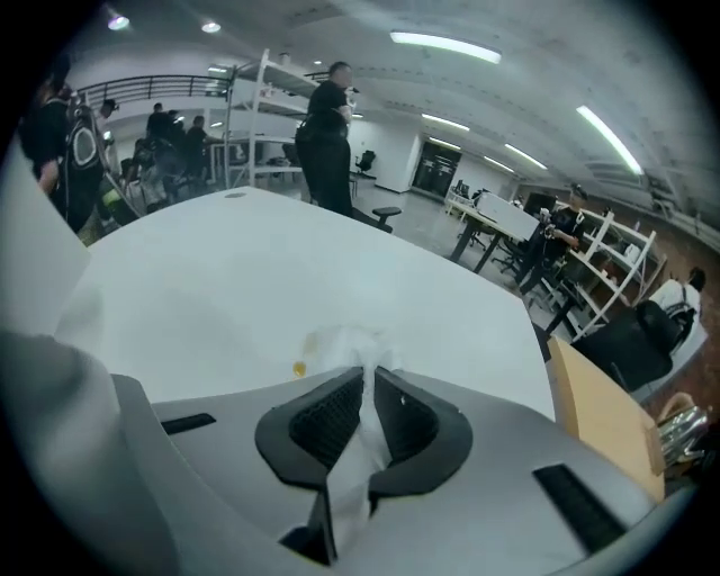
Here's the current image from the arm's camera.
What's farther from the viewpoint: the table seen at (x=226, y=280) or point (x=249, y=168)?
Answer:
point (x=249, y=168)
From the camera's viewpoint, is point (x=331, y=185) closer in than point (x=398, y=186)? Yes or no?
Answer:
yes
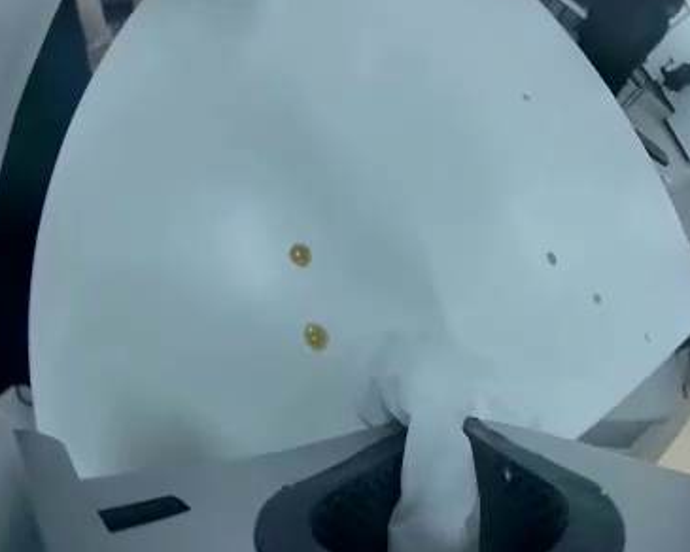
What's farther from the viewpoint: point (x=460, y=184) or point (x=636, y=135)?
Answer:
point (x=636, y=135)
From the camera's viewpoint, is point (x=214, y=379) closer in than point (x=305, y=59)? Yes or no?
Answer:
yes
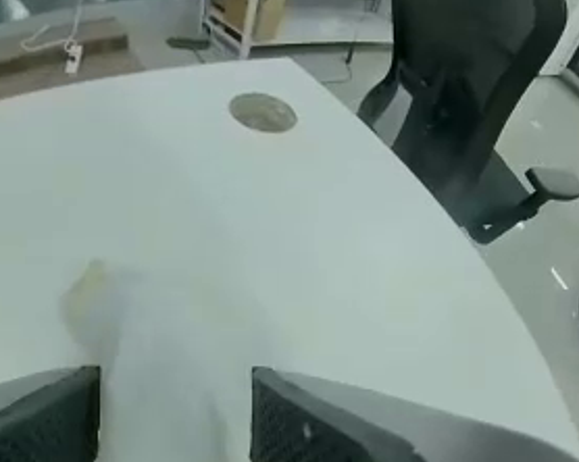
What's farther from the viewpoint: point (x=111, y=365) or point (x=171, y=113)?
Answer:
point (x=171, y=113)
From the camera's viewpoint, is point (x=94, y=300) closer in than point (x=419, y=63)? Yes or no?
Answer:
yes
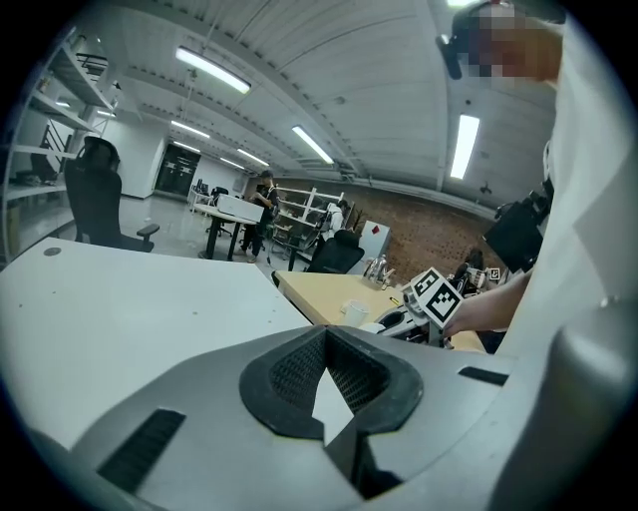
What's farther from the viewpoint: point (x=456, y=292) or point (x=459, y=246)?
Answer:
point (x=459, y=246)
From the camera's viewpoint, is point (x=433, y=240) closer in than point (x=214, y=303)? Yes or no?
Answer:
no
